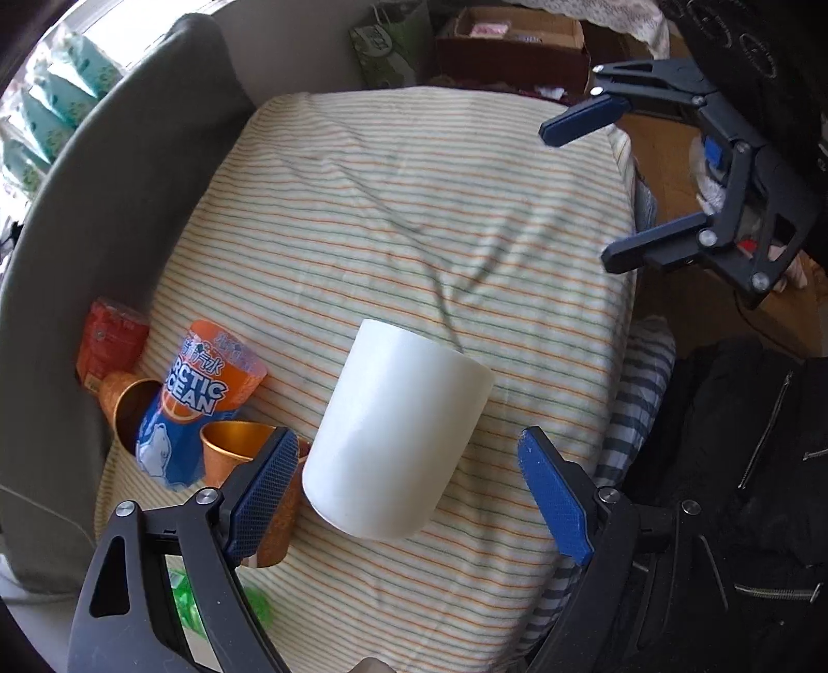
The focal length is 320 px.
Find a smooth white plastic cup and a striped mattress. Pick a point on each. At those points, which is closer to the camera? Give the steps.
Smooth white plastic cup: at (399, 430), depth ≈ 12.5 cm
Striped mattress: at (414, 207), depth ≈ 22.8 cm
Compare the depths: 12.5 < 22.8
Closer: smooth white plastic cup
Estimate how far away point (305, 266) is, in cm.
23.6
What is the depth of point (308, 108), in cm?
28.3
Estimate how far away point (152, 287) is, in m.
0.292
